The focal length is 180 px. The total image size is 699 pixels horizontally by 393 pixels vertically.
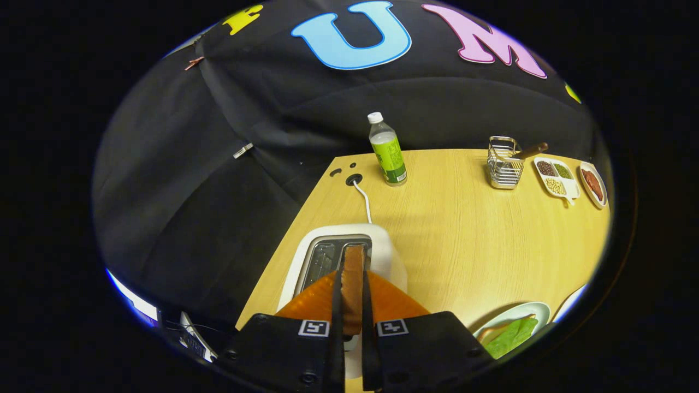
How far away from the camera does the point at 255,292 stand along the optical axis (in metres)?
0.38

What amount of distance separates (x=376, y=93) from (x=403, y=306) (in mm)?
565

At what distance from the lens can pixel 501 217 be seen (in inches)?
10.87

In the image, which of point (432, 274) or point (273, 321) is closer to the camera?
point (273, 321)

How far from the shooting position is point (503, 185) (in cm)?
30.7

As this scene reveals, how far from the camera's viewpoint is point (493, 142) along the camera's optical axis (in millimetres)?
321

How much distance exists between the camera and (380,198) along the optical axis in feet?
1.48

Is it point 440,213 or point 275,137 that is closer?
point 440,213

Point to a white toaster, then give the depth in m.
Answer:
(382, 245), 0.170 m

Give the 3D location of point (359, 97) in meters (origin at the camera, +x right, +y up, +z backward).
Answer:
(0.015, 0.375, -0.463)

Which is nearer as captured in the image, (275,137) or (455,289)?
(455,289)

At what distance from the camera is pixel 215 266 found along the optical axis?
0.54 metres

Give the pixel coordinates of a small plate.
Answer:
(593, 186)

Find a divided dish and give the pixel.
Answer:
(556,177)

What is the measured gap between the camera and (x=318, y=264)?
0.18 meters

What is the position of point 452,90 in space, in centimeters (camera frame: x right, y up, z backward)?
(27.1, 35.9, -34.3)

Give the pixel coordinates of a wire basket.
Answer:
[504,163]

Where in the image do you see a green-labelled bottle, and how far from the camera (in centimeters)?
(387, 149), 38.1 centimeters

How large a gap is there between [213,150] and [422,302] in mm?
887

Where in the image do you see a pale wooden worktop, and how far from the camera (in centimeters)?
[464,235], 29.3 centimeters

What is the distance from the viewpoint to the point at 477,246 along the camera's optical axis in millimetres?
265

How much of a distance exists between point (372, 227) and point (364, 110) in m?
0.48

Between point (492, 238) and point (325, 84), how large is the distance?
2.119 ft
